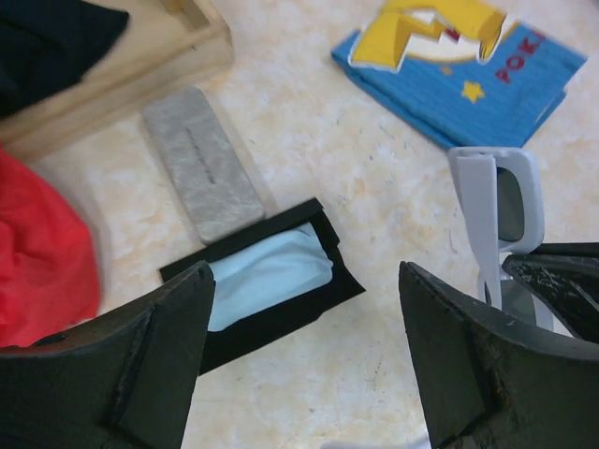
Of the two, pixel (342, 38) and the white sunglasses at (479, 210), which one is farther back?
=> pixel (342, 38)
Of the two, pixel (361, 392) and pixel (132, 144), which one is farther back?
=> pixel (132, 144)
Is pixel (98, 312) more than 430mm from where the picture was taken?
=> no
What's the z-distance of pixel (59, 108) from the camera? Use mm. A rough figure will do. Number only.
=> 338
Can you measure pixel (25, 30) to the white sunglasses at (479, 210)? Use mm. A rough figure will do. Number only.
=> 438
